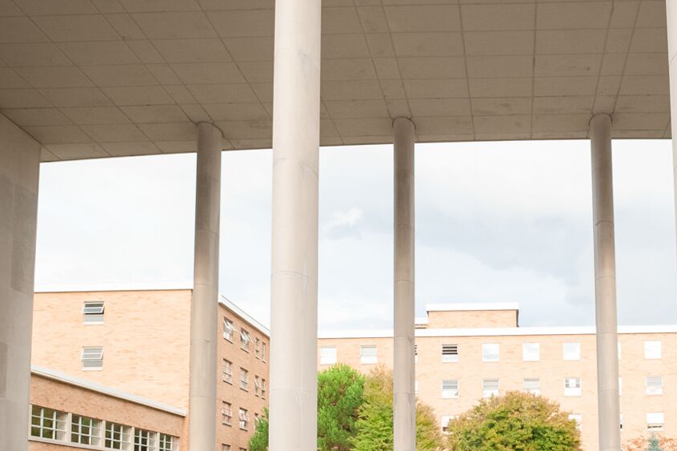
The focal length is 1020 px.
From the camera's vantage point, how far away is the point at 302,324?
12408 mm

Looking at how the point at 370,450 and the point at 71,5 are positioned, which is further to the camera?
the point at 370,450

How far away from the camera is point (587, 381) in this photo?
241ft

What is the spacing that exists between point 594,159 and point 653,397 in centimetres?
5187

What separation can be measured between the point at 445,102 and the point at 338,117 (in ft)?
9.30

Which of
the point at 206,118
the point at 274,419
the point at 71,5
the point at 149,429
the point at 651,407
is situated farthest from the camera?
the point at 651,407

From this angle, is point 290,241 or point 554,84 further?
point 554,84

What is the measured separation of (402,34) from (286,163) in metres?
9.50

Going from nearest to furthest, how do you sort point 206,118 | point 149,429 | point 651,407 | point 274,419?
point 274,419, point 206,118, point 149,429, point 651,407

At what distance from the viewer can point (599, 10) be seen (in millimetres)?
20079

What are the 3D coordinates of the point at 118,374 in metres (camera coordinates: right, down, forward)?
(-12.48, 8.65, 60.35)

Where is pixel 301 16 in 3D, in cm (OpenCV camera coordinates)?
(-42, -257, 1327)

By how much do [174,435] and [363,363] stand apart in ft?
82.4

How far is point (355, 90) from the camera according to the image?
24.3 metres

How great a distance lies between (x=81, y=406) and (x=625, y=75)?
1205 inches

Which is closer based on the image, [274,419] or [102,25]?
[274,419]

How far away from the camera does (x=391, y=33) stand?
21.4 metres

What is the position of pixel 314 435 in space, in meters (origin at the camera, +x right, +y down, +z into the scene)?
(-0.28, 2.54, 12.32)

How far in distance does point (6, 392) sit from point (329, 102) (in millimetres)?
10231

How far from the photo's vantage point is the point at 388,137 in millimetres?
27014

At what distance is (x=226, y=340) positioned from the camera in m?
63.4

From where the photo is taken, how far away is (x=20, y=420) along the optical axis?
25592 millimetres

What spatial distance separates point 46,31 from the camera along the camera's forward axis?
21.9 metres
